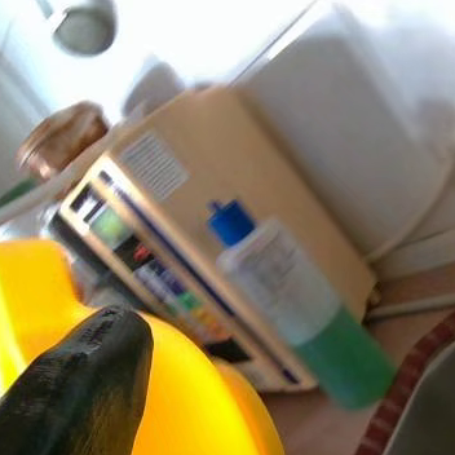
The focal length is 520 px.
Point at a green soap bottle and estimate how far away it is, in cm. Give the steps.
Position in the image: (296, 316)
Opposite edges: (269, 327), (328, 281)
Apparent size = √((328 − 269)² + (327 − 281)²) = 75 px
Physical size ≈ 5.9 cm
Distance from the camera = focal length × physical size ÷ apparent size = 520 × 5.9 ÷ 75 = 40.9 cm
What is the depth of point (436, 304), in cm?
47.0
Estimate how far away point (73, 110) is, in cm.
53.7
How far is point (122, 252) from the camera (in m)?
0.484
